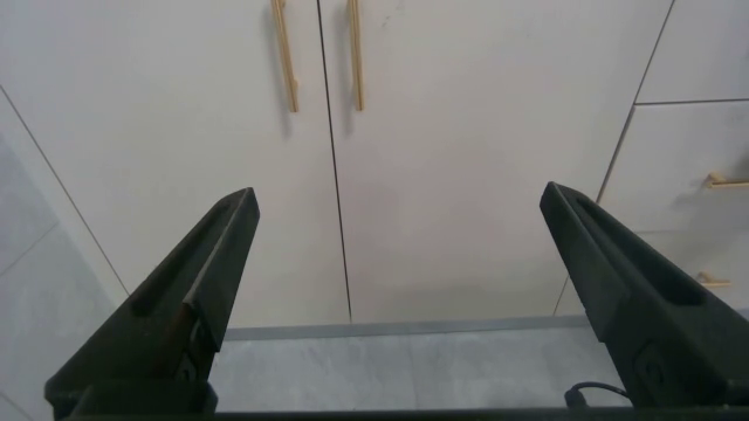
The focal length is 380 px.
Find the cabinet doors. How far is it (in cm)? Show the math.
Pixel: (469, 174)
Edges: (337, 161), (609, 161)
Apparent size = 609 − 337 = 272 px
Real size ≈ 39.7 cm
Distance from the camera = focal length × real size / apparent size = 380 × 39.7 / 272 = 55.5 cm
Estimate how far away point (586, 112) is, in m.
0.510
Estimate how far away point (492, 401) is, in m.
0.740
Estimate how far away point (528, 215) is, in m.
0.610
